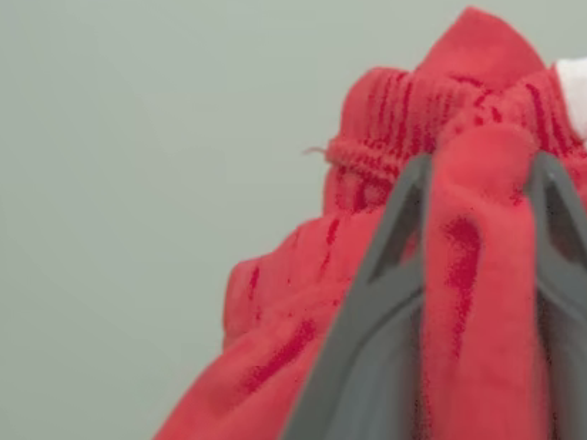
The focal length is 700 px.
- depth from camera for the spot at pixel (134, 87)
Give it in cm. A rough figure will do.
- around 50 cm
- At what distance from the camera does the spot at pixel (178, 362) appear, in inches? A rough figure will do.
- around 22 in
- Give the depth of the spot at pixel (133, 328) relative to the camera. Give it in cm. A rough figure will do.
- around 56 cm
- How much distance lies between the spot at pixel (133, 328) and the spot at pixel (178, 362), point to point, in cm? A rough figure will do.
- around 4 cm
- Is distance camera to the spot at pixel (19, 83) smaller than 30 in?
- yes
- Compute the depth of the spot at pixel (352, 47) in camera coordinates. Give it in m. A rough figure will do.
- around 0.46 m
